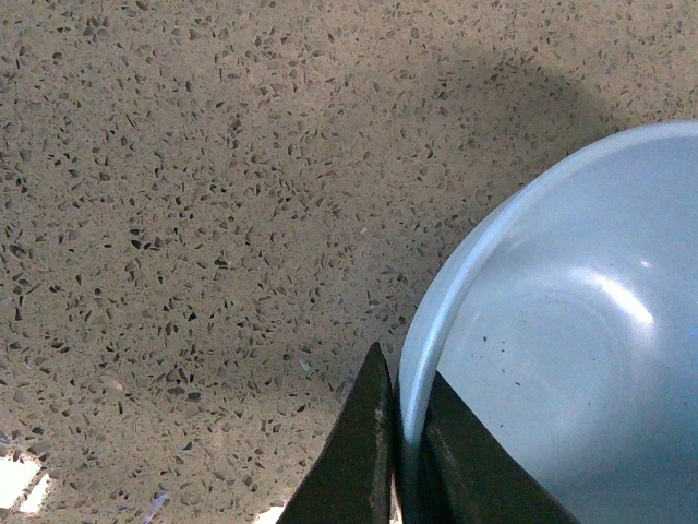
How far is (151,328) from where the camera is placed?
0.118 meters

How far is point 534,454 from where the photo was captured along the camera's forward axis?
0.131 meters

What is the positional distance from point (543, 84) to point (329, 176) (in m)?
0.082

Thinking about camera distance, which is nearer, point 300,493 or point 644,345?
point 300,493

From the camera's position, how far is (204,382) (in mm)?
121

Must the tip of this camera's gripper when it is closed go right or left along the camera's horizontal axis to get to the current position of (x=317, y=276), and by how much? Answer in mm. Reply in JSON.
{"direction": "left", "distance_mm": 18}

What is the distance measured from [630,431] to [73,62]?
0.634ft

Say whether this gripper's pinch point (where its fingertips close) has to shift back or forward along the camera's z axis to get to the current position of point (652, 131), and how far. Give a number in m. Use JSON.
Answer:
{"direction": "back", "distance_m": 0.020}

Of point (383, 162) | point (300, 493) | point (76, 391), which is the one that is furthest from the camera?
point (383, 162)

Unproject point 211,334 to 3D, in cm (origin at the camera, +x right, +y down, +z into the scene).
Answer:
(-3.8, 1.8, 12.1)

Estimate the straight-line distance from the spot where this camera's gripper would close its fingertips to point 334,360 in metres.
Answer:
0.031

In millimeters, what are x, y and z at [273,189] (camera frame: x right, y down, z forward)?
(-22, -23, 126)

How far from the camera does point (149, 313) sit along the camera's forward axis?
11.8 centimetres

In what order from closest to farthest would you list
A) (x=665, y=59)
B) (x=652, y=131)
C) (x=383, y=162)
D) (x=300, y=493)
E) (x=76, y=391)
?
1. (x=300, y=493)
2. (x=652, y=131)
3. (x=76, y=391)
4. (x=383, y=162)
5. (x=665, y=59)

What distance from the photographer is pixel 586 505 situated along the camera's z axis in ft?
0.414

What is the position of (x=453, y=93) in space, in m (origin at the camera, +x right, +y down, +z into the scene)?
(0.034, -0.056, 0.140)

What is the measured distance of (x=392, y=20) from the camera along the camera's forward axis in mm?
136

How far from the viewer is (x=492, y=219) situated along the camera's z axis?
76 millimetres

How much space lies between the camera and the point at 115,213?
117 millimetres

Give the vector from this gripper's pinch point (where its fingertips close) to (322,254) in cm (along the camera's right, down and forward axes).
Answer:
(-1.7, -2.5, 2.7)

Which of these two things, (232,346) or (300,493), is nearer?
(300,493)

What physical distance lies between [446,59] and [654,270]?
0.297 feet

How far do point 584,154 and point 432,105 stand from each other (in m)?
0.070

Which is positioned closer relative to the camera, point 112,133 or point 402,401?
point 402,401

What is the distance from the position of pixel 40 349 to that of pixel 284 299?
6.4 centimetres

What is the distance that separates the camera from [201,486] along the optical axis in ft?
0.393

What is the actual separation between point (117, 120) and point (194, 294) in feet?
0.169
